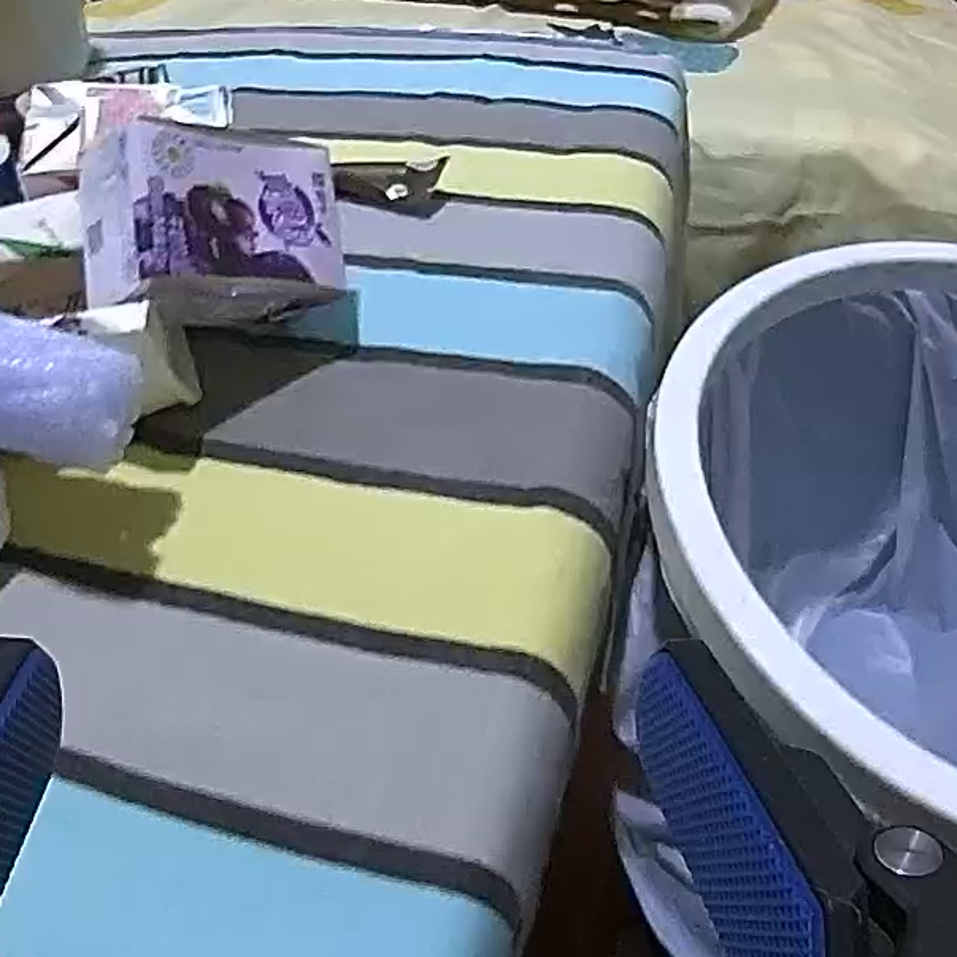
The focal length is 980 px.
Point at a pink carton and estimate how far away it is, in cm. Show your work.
Pixel: (218, 227)
Endpoints: (83, 221), (335, 221)
Size in pixels = 335 - 83 = 252 px
True size: about 7.5 cm
Depth = focal length * true size / size in pixels = 980 * 7.5 / 252 = 29.2 cm
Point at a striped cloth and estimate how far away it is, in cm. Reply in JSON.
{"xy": [324, 614], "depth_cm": 22.5}
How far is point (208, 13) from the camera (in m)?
0.844
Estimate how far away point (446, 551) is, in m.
0.237
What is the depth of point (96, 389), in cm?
22.0
